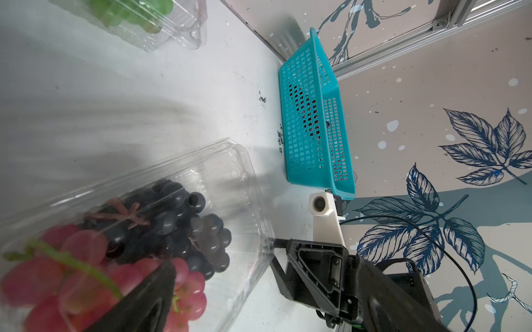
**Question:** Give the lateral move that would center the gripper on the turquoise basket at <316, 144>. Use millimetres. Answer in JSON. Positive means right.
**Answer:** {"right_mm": 101}

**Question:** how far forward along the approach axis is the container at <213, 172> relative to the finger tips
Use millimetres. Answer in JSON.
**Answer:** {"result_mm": 148}

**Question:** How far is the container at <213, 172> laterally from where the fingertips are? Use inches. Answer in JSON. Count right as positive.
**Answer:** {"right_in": -2.6}

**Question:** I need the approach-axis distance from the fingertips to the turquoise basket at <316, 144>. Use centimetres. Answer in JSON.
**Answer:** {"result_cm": 27.5}

